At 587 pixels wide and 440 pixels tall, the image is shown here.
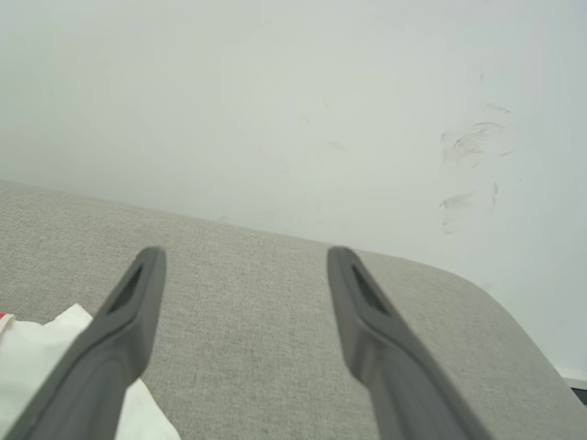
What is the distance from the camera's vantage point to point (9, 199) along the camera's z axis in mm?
382

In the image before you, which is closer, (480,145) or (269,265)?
(269,265)

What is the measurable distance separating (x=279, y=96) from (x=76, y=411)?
56.0cm

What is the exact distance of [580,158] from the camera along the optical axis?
2.130 feet

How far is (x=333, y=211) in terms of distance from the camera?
2.187ft

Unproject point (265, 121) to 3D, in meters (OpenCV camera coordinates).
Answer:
(-0.042, -0.143, 0.597)

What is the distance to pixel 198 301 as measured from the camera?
314 millimetres

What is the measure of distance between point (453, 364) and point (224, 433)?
204 mm

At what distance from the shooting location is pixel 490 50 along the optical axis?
1.882 ft

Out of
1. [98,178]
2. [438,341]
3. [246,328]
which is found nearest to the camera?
[246,328]

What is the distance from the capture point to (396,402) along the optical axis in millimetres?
70

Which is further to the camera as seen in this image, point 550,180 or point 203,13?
point 550,180

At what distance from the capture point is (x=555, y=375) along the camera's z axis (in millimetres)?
373

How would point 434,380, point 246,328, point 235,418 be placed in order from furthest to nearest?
point 246,328 → point 235,418 → point 434,380

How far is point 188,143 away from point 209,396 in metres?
0.439

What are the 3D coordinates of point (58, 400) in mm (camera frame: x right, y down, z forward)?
(-40, 31, 63)

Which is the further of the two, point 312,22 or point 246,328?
point 312,22

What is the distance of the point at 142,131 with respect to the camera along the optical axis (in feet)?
1.944

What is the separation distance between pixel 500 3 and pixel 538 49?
0.273 ft

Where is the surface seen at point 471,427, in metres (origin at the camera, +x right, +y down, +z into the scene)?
(0.027, 0.031, 0.063)

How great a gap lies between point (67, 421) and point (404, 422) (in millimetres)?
55

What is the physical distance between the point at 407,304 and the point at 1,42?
0.627 m

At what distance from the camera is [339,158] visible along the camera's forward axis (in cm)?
62.9
